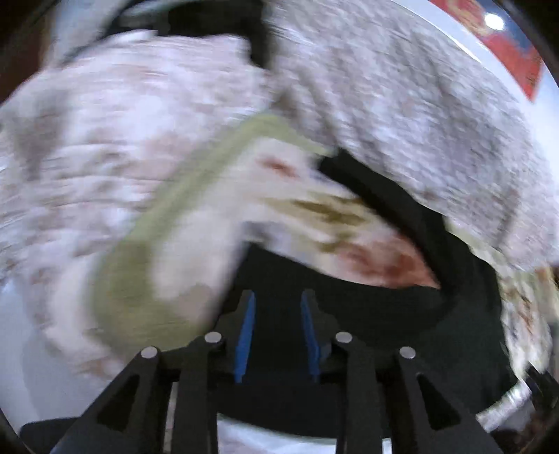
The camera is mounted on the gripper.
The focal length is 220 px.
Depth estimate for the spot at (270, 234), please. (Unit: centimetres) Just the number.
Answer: 22.9
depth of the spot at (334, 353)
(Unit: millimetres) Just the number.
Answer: 74
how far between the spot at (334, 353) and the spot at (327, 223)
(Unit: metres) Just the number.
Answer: 0.226
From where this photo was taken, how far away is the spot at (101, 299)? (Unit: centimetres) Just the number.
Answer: 12.9
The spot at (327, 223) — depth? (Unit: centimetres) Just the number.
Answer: 28.5
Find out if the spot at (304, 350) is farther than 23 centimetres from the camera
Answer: no
